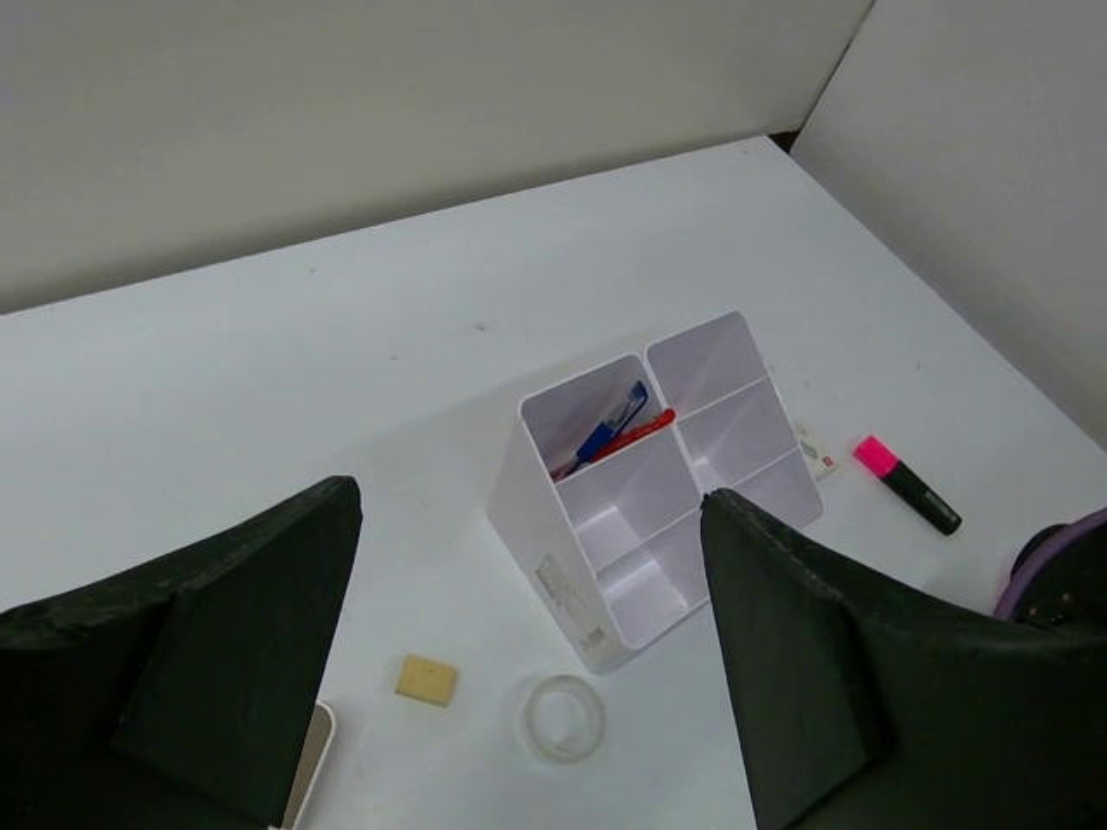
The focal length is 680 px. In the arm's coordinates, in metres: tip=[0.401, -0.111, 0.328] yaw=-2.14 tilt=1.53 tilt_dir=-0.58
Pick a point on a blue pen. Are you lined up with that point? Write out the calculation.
Blue pen: pixel (606, 433)
Going straight down, the gripper lands at: (421, 761)
Gap right in the image ≈ 0.087 m
Gap up in the image ≈ 0.176 m
Image right, in the arm's axes = (cos(yaw), sin(yaw)) = (cos(-2.14), sin(-2.14)) = (-0.539, -0.842)
Image up, in the arm's axes = (-sin(yaw), cos(yaw)) = (0.842, -0.539)
Move = gap right × image right + gap up × image up = 0.087 × (-0.539, -0.842) + 0.176 × (0.842, -0.539) = (0.101, -0.168) m
New position = tip + move = (0.401, -0.111) + (0.101, -0.168) = (0.502, -0.279) m
Distance to move = √(0.101² + (-0.168)²) = 0.196 m
Lined up (within 0.02 m)? 0.196 ≥ 0.02, so no
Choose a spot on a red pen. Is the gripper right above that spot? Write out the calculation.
Red pen: pixel (666, 415)
Going straight down, the gripper lands at: (421, 761)
Gap right in the image ≈ 0.121 m
Gap up in the image ≈ 0.182 m
Image right, in the arm's axes = (cos(yaw), sin(yaw)) = (cos(-2.14), sin(-2.14)) = (-0.539, -0.842)
Image up, in the arm's axes = (-sin(yaw), cos(yaw)) = (0.842, -0.539)
Move = gap right × image right + gap up × image up = 0.121 × (-0.539, -0.842) + 0.182 × (0.842, -0.539) = (0.088, -0.200) m
New position = tip + move = (0.401, -0.111) + (0.088, -0.200) = (0.489, -0.311) m
Distance to move = √(0.088² + (-0.200)²) = 0.219 m
Lined up (within 0.02 m)? 0.219 ≥ 0.02, so no
